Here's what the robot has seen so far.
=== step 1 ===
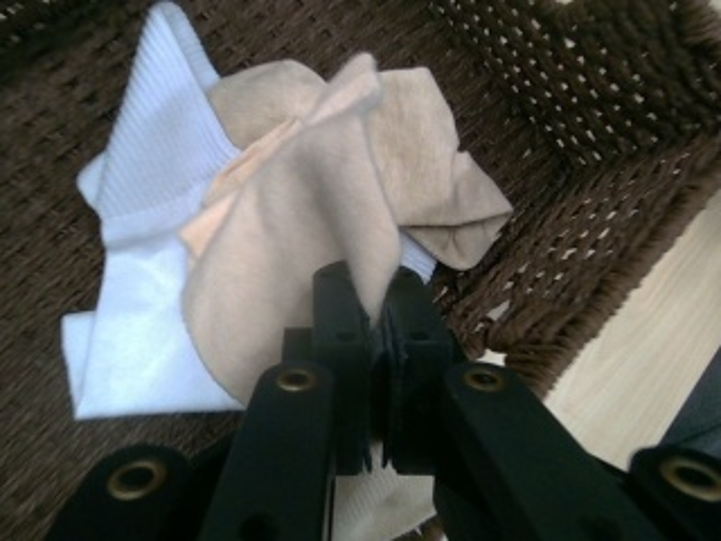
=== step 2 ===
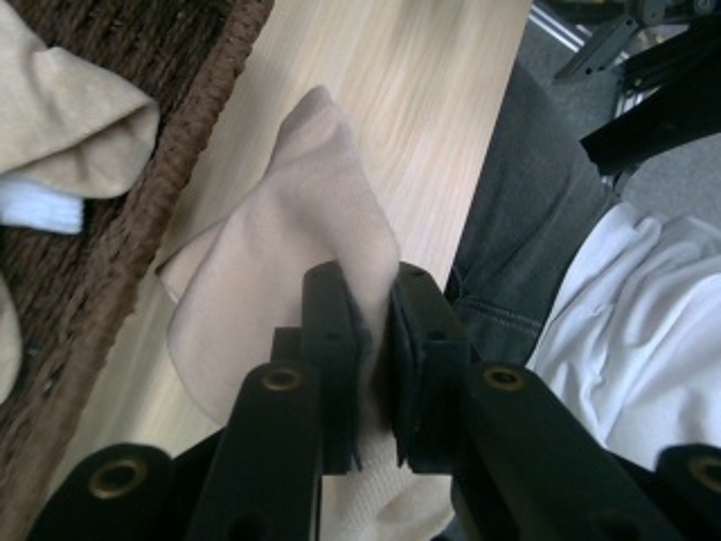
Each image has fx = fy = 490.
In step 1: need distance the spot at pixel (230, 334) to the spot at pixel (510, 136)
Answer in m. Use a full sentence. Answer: The distance from the spot at pixel (230, 334) to the spot at pixel (510, 136) is 0.241 meters.
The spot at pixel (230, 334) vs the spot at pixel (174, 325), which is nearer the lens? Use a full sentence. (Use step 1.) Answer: Between the spot at pixel (174, 325) and the spot at pixel (230, 334), the nearer to the camera turns out to be the spot at pixel (230, 334).
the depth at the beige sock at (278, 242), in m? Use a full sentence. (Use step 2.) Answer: The camera sees the beige sock at (278, 242) at a depth of 0.129 meters.
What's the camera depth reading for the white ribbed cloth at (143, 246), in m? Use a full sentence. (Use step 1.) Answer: The depth of the white ribbed cloth at (143, 246) is 0.221 meters.
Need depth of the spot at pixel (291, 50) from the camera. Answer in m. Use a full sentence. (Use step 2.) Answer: The spot at pixel (291, 50) lies at roughly 0.269 meters from the camera.
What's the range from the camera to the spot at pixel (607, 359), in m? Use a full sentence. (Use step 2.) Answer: The z-distance from the camera to the spot at pixel (607, 359) is 0.363 meters.
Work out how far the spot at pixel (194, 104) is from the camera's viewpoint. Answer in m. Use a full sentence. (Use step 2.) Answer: In camera coordinates, the spot at pixel (194, 104) has a depth of 0.136 meters.
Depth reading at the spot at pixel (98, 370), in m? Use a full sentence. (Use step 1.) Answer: Looking through the camera, the spot at pixel (98, 370) is about 0.207 meters away.
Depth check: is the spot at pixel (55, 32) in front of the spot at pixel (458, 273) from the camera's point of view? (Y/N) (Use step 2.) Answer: Y.
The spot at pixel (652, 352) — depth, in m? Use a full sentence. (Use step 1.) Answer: Measured from the camera, the spot at pixel (652, 352) is 0.347 meters away.
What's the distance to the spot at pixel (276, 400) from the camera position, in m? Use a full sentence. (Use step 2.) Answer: In camera coordinates, the spot at pixel (276, 400) has a depth of 0.066 meters.
